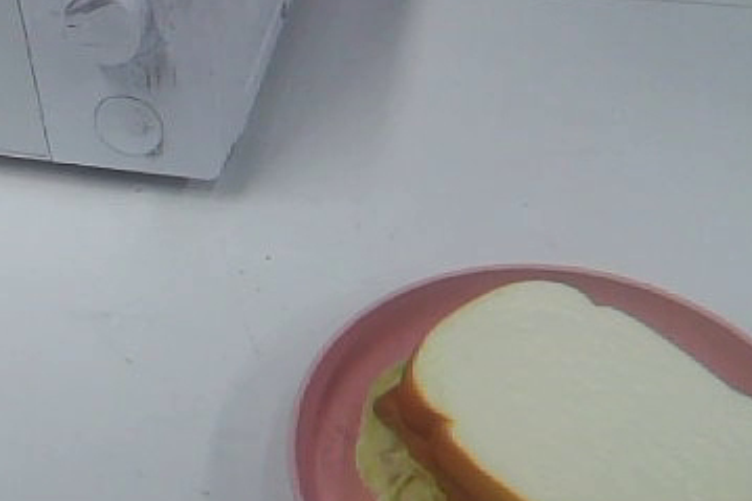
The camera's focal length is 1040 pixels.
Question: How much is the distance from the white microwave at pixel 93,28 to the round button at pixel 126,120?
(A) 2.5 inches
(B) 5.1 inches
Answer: A

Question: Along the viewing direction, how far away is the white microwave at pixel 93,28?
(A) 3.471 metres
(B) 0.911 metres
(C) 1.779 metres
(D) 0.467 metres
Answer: D

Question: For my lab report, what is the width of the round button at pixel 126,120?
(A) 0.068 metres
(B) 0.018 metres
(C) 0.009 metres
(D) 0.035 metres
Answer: D

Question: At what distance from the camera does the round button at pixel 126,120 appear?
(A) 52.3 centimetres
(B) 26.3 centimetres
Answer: A

